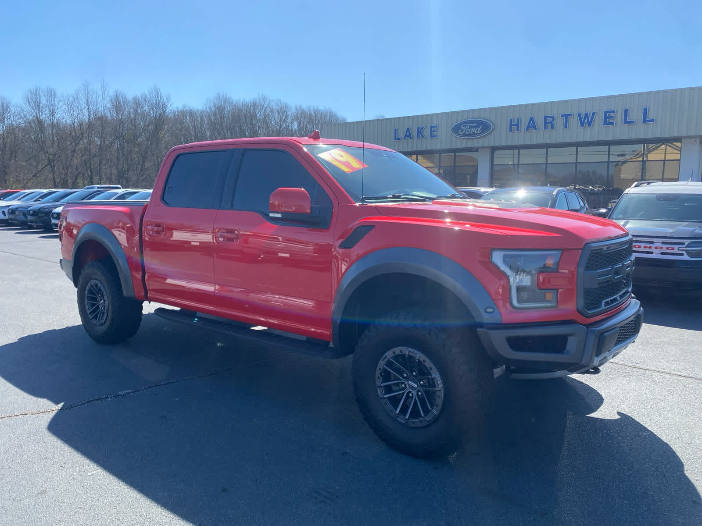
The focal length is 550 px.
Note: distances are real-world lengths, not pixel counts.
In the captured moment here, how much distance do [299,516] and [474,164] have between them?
2666 cm

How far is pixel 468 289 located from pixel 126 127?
5792cm

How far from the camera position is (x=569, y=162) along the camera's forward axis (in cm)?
2552

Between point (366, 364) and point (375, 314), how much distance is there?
0.36 meters

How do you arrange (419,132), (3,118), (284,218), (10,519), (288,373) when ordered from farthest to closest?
(3,118) > (419,132) > (288,373) > (284,218) > (10,519)

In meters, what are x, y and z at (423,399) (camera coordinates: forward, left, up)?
(3.36, -0.44, -0.83)

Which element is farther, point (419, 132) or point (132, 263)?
point (419, 132)

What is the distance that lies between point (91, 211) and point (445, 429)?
4.38 meters

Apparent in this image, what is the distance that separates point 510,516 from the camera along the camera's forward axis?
2777 mm

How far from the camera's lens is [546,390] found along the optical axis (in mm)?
4543

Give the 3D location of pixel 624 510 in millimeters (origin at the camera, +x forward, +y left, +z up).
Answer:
(2814, -1398, -1264)

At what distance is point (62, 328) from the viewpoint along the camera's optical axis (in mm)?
6465

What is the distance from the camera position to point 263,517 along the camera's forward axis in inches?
109

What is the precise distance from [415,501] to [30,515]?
1.95 metres

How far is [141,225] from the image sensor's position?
16.9ft

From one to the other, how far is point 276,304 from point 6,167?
58616 mm

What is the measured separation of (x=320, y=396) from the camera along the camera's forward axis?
4.43 meters

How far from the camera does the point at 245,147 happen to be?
4625 millimetres

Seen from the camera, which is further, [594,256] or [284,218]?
[284,218]

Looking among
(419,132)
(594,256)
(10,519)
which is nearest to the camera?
(10,519)

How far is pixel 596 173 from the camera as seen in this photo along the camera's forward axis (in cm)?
2489

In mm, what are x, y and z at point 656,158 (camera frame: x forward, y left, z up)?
(23484, -13009, 4455)

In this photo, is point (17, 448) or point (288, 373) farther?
point (288, 373)
